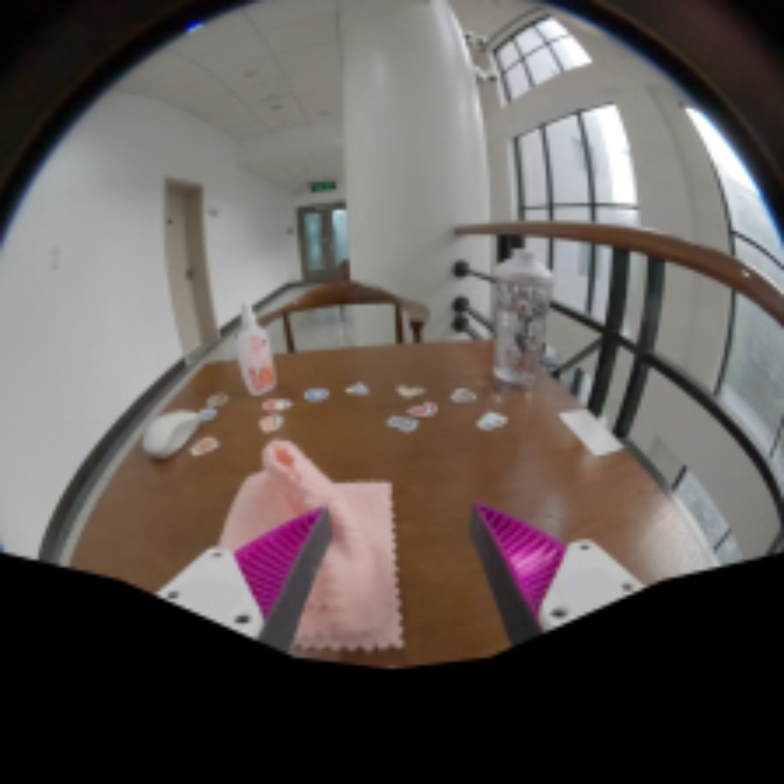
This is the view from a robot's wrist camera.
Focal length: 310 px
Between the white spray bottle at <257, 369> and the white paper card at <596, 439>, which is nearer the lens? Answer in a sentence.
The white paper card is nearer.

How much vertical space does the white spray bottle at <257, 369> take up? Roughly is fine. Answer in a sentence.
It stands 132 mm high.

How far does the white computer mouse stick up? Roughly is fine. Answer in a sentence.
It's 37 mm tall.

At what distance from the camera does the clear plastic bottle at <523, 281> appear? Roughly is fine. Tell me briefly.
Around 359 mm.

